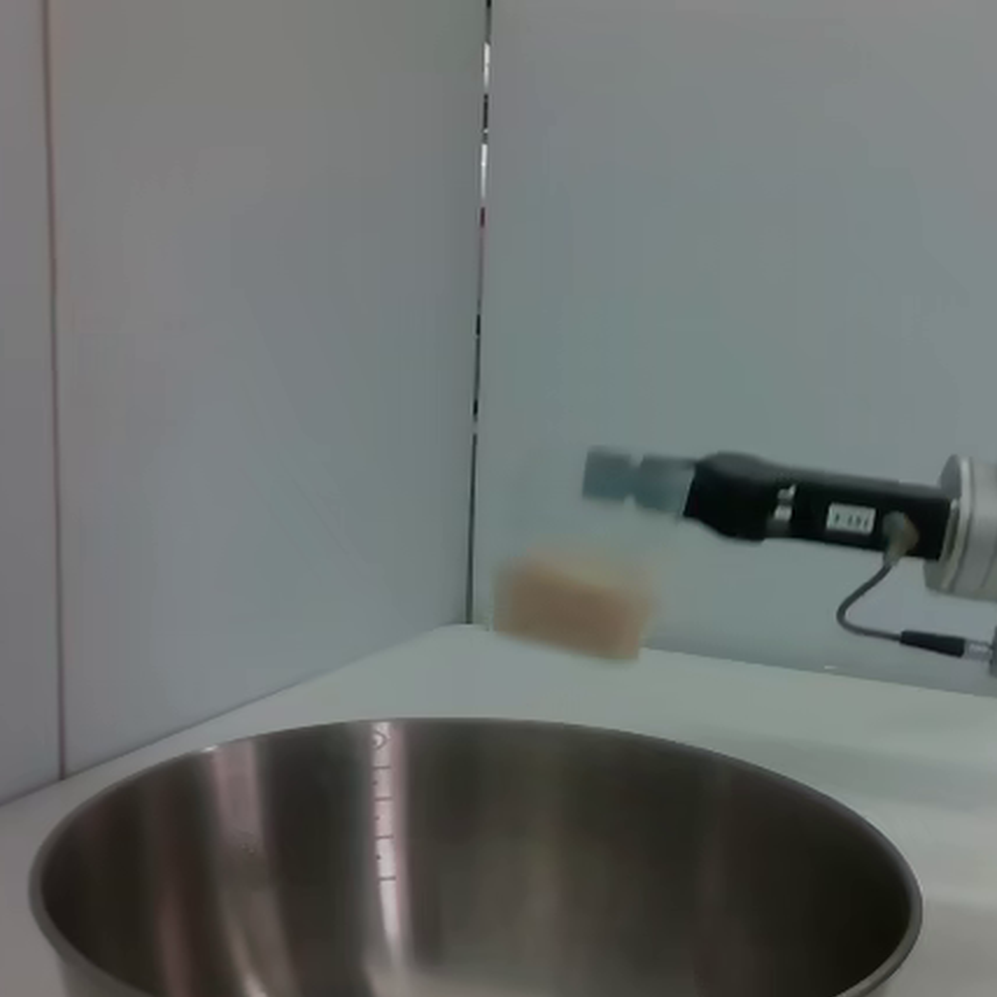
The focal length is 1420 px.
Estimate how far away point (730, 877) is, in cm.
44.2
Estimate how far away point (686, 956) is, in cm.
44.5
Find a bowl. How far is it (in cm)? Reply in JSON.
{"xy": [390, 916], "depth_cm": 46.1}
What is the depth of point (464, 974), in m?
0.460
